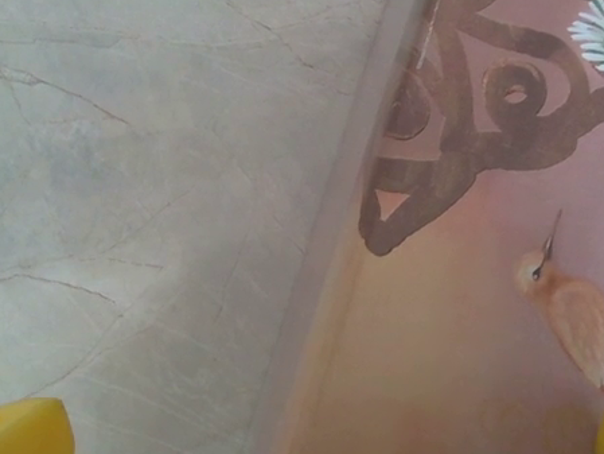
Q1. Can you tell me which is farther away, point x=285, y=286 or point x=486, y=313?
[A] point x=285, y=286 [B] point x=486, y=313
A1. A

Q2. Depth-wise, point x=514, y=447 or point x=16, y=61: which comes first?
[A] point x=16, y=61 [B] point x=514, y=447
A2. B

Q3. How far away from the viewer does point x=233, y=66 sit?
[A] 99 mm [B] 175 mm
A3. B

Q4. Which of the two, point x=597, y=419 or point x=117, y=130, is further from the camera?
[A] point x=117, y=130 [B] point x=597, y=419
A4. A

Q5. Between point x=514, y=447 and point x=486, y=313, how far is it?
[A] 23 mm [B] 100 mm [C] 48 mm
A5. A

